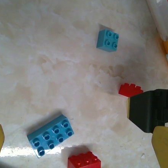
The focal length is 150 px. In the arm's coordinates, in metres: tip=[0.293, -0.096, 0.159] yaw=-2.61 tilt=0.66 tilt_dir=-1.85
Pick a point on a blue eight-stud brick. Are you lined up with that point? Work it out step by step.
Blue eight-stud brick: pixel (51, 135)
Going straight down, the gripper lands at: (29, 99)
Offset right in the image ~ 0.026 m
Offset up in the image ~ -0.054 m
Image right, in the arm's axes = (cos(yaw), sin(yaw)) = (cos(-2.61), sin(-2.61)) = (-0.862, -0.507)
Image up, in the arm's axes = (-sin(yaw), cos(yaw)) = (0.507, -0.862)
Move = offset right * image right + offset up * image up = 0.026 * (-0.862, -0.507) + (-0.054) * (0.507, -0.862) = (-0.050, 0.033) m
Goal = tip + move = (0.293, -0.096) + (-0.050, 0.033) = (0.243, -0.063) m
Distance to move = sqrt((-0.050)**2 + 0.033**2) = 0.060 m
Lined up (within 0.02 m)? 0.060 >= 0.02, so no
